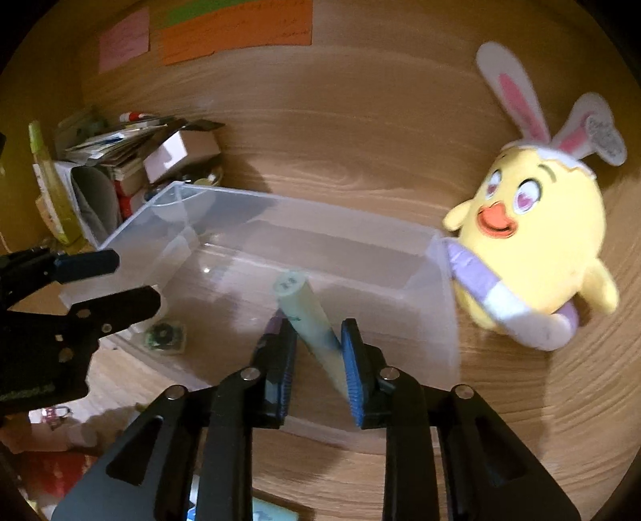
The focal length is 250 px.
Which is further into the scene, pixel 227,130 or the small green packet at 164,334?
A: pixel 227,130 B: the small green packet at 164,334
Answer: A
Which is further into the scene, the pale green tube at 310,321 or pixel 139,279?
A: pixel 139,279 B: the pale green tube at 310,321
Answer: A
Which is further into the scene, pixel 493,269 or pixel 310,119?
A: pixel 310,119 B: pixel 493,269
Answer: A
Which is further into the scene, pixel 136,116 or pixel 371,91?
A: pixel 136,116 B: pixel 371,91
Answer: A
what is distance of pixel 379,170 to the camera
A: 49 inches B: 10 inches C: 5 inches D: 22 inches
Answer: B
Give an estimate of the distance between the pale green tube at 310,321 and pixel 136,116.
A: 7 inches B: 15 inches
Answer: B
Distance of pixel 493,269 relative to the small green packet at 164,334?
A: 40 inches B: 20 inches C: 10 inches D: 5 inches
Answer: C
